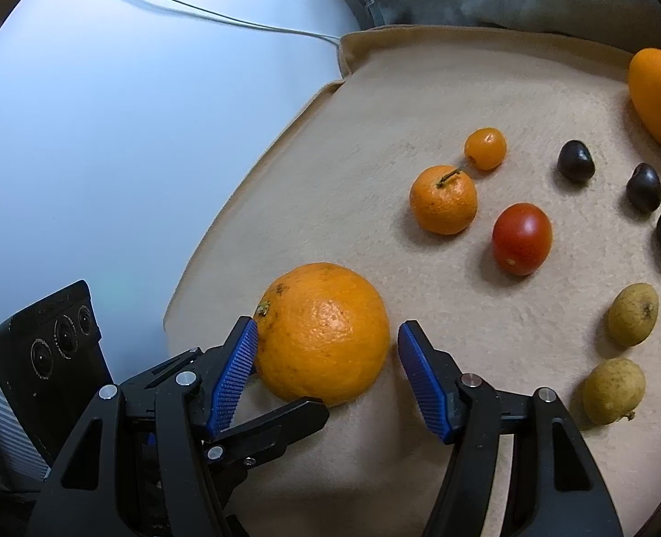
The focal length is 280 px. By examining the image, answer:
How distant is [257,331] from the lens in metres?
0.118

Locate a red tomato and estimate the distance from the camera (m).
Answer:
(521, 238), 0.099 m

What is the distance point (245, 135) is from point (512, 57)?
0.273 meters

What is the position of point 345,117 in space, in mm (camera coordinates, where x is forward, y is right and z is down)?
(241, 15, -144)

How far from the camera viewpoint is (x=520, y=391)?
0.091m

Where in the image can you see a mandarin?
(443, 199)

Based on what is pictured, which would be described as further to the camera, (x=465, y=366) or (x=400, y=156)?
(x=400, y=156)

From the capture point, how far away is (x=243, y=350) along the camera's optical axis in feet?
0.324

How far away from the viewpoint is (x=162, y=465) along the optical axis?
0.136 feet

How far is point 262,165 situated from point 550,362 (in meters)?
0.300

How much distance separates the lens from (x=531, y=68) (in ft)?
0.436

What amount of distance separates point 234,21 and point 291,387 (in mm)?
314

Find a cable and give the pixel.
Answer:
[240,22]

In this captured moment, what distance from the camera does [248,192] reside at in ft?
0.921

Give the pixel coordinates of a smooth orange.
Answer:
(659, 100)

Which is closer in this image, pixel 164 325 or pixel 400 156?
pixel 400 156

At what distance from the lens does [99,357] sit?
125 millimetres

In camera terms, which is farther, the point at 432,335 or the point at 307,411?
the point at 432,335

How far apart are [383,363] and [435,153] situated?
0.447 ft

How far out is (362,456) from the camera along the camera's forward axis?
0.118 meters

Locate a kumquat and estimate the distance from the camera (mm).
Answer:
[484, 148], 131 mm

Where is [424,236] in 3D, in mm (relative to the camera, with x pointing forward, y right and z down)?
(151, 53, -18)
